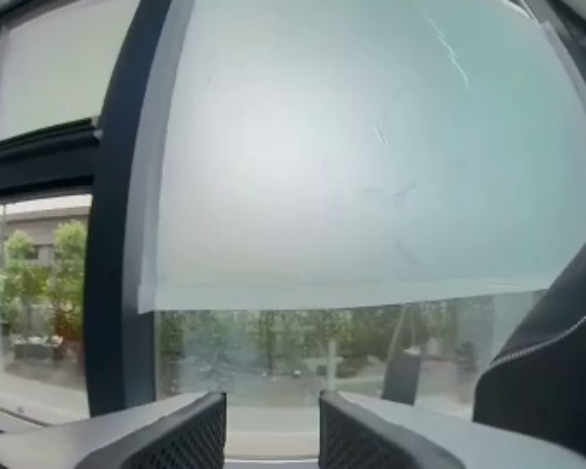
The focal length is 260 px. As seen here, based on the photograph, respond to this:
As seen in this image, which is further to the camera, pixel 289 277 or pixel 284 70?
pixel 284 70

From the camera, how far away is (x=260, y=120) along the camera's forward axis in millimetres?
557

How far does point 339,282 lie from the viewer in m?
0.515

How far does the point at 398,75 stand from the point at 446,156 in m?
0.250

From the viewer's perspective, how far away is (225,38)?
1.930ft

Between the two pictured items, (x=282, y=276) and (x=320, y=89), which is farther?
(x=320, y=89)

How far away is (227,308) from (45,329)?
1.507 ft

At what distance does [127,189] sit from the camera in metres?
0.382

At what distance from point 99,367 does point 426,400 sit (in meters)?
0.690

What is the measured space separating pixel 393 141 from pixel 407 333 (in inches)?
17.28

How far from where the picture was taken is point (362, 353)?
521mm

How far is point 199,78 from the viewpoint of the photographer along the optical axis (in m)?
0.557

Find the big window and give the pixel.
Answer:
[377, 137]

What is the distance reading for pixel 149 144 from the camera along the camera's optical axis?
17.35 inches

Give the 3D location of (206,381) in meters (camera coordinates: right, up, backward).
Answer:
(-0.177, -0.306, -0.471)

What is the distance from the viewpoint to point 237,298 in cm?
48.9

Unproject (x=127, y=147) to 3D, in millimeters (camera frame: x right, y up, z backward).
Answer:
(-287, 158, -397)

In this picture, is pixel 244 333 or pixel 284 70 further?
pixel 284 70
